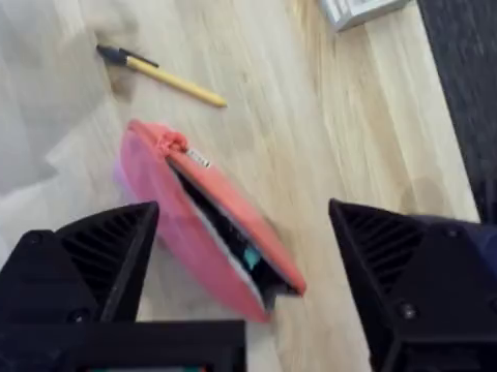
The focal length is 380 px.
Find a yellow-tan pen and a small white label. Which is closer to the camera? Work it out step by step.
Yellow-tan pen: pixel (118, 56), depth ≈ 39.6 cm
Small white label: pixel (195, 155), depth ≈ 34.8 cm
Comparison: 34.8 < 39.6
Answer: small white label
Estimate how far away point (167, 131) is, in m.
0.32
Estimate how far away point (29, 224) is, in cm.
37.4
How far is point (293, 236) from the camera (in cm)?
43.6
